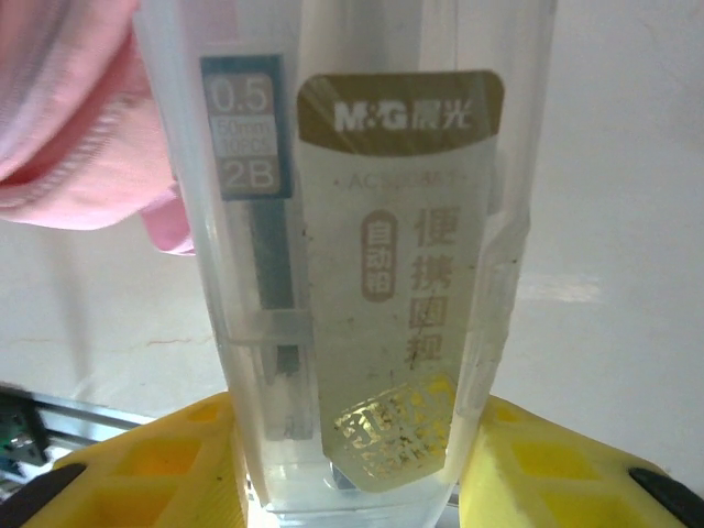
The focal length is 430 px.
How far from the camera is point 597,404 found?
196mm

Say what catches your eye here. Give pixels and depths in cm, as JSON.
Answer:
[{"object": "lead box", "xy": [363, 275], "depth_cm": 7.3}]

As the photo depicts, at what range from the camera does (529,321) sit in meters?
0.194

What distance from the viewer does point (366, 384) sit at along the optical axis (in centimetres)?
8.0

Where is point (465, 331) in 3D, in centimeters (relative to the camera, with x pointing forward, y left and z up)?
(7.9, -2.1, -1.2)

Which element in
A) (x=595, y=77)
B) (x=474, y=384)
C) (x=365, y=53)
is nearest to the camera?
(x=365, y=53)

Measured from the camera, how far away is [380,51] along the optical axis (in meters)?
0.061

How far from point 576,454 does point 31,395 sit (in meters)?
0.465

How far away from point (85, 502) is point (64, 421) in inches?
16.12

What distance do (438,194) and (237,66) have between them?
36 mm

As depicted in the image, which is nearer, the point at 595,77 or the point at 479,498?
the point at 479,498

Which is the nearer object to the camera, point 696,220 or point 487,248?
point 487,248

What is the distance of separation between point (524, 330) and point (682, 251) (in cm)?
6.8

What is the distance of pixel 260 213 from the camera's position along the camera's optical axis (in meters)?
0.071

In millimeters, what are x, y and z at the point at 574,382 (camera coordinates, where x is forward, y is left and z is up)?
(197, -103, -54)

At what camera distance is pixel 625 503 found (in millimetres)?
58

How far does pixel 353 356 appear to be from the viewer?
7.8 centimetres

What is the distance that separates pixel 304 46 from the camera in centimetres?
6.1
